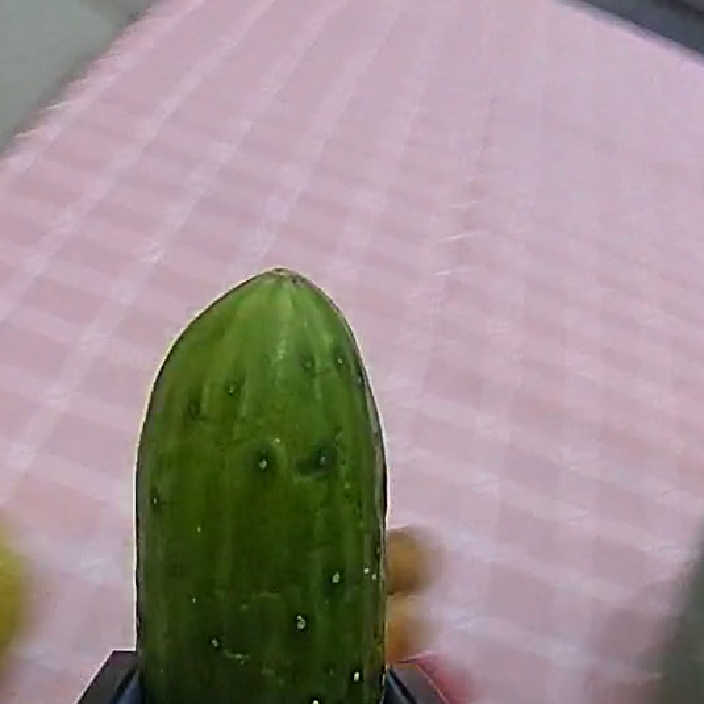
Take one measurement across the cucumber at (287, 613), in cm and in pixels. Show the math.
Actual span ≈ 3.2 cm
Endpoints: (137, 614), (386, 613)
Span in pixels = √((386 - 137)² + (614 - 613)²) = 249 px
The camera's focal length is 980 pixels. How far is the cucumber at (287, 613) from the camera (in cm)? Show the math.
Depth = focal length · actual span / span in pixels = 980 · 3.2 / 249 = 12.6 cm
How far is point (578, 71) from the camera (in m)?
0.832
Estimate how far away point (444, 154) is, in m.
0.644
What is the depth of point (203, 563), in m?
0.118
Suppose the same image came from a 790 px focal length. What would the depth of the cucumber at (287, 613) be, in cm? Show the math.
Depth = focal length · actual span / span in pixels = 790 · 3.2 / 249 = 10.2 cm
